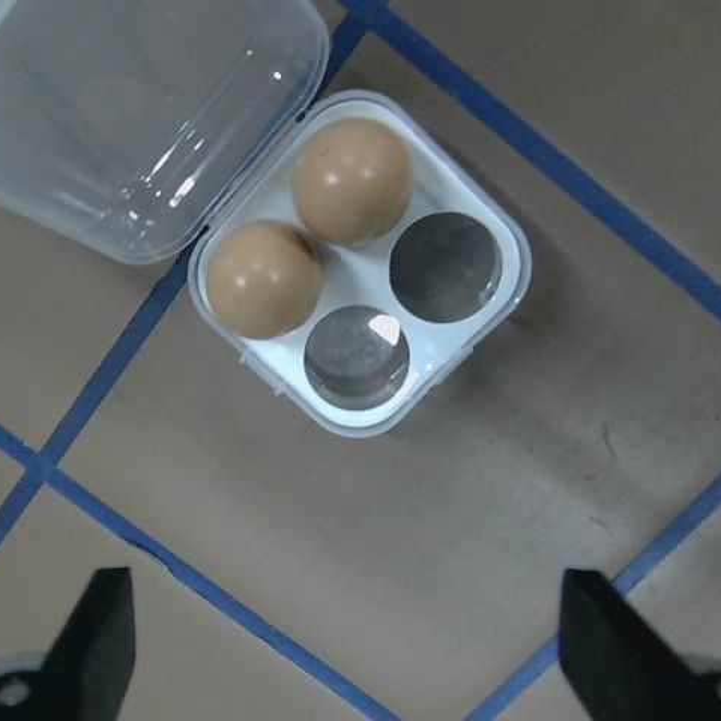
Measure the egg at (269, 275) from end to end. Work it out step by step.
Actual size ~ 4.1 cm
Endpoints: (210, 306), (315, 253)
Apparent size = sqrt((315 - 210)**2 + (306 - 253)**2) = 118 px
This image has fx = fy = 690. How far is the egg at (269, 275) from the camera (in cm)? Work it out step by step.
Distance from the camera = focal length * actual size / apparent size = 690 * 4.1 / 118 = 24.0 cm
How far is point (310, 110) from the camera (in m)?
0.262
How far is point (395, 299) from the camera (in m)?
0.265
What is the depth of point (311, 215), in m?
0.236
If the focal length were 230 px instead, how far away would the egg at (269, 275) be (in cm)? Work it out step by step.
Distance from the camera = focal length * actual size / apparent size = 230 * 4.1 / 118 = 8.0 cm
